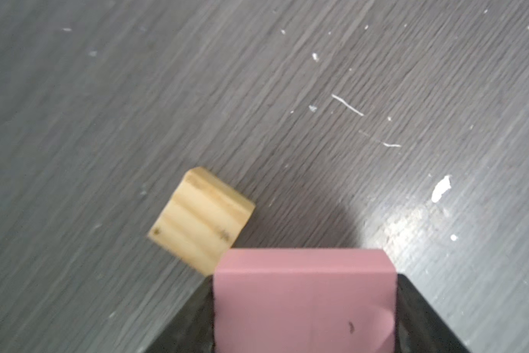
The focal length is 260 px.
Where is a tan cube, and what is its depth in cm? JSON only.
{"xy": [202, 221], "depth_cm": 10.0}
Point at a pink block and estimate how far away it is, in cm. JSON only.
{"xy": [302, 315], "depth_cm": 8.1}
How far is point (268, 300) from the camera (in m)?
0.08
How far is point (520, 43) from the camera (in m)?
0.12
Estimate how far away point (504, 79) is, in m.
0.12
